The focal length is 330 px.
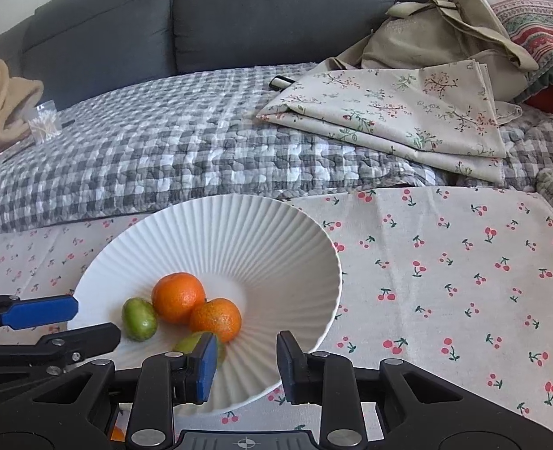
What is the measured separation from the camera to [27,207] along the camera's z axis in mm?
410

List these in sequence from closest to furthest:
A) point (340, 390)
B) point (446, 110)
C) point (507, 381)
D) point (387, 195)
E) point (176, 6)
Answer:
1. point (340, 390)
2. point (507, 381)
3. point (387, 195)
4. point (446, 110)
5. point (176, 6)

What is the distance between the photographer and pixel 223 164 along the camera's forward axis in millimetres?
377

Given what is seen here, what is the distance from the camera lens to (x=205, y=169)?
377 millimetres

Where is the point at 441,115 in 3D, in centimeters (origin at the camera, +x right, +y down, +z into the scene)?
(22.0, -14.8, 38.9)

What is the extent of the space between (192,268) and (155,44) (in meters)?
0.763

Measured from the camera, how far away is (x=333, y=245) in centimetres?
24.5

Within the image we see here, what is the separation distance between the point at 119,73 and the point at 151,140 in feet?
1.812

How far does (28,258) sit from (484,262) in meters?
0.531

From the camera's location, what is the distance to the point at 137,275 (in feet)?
0.904

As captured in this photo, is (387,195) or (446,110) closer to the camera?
(387,195)

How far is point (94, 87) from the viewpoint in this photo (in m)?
0.801

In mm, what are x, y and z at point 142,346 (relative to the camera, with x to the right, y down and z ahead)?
(-99, 89, 222)

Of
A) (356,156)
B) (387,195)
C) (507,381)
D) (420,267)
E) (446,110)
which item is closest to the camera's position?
(507,381)

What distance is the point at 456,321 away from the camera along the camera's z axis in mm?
222

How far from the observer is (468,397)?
0.062 m

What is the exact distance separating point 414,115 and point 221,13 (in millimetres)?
572

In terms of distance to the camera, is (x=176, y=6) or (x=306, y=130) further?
(x=176, y=6)

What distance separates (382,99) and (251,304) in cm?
34.8

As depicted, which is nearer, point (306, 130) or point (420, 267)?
point (420, 267)

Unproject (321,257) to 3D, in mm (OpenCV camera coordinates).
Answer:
(34, 24, 245)

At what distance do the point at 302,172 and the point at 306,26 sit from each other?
51.0cm

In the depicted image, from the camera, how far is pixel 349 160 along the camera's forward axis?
14.12 inches
